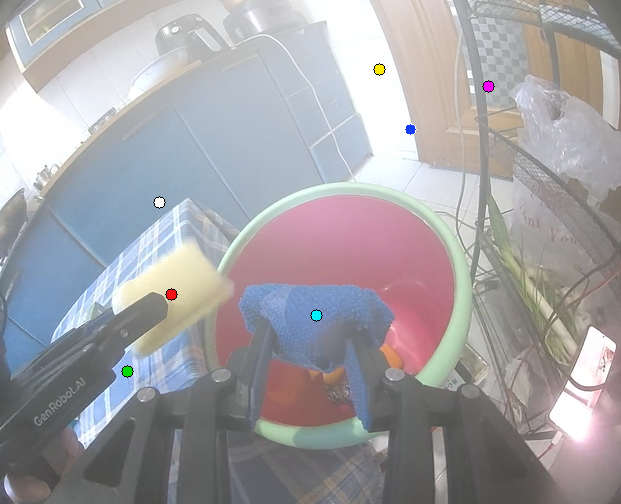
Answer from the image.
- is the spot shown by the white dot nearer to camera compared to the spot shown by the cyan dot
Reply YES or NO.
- NO
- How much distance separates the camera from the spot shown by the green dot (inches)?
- 7.3 in
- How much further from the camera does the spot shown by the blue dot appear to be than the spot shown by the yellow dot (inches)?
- 6.6 in
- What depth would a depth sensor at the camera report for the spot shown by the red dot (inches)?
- 5.9 in
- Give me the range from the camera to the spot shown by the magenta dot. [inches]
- 23.7 in
